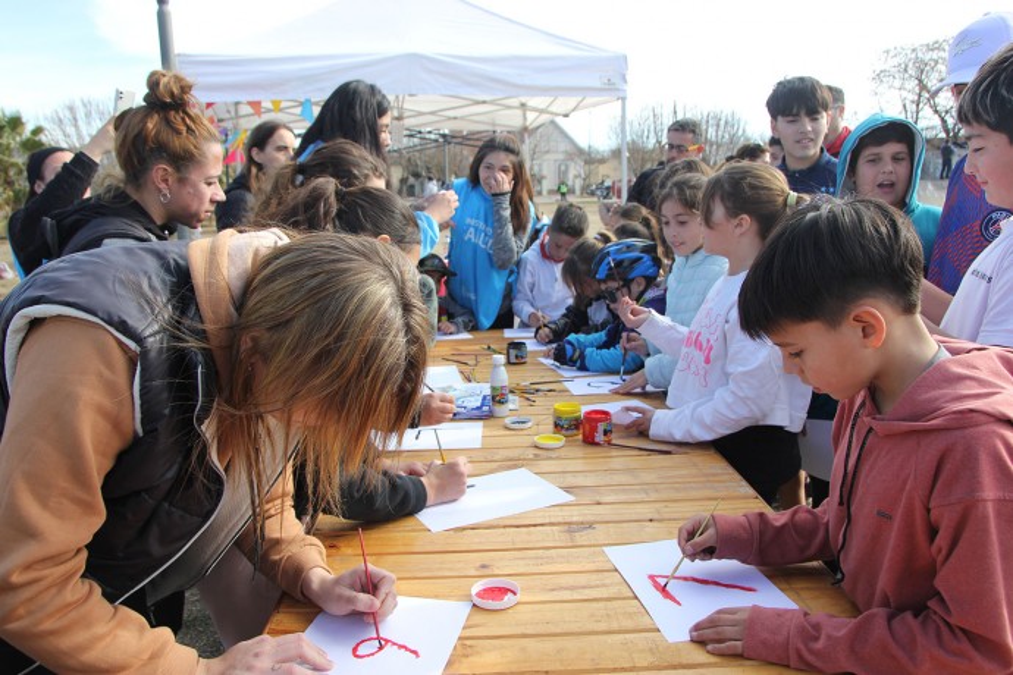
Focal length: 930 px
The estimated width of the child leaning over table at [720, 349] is 0.33 m.
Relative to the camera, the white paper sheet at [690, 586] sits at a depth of 1.48 m.
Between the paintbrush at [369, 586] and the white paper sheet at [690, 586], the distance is 0.51 m.
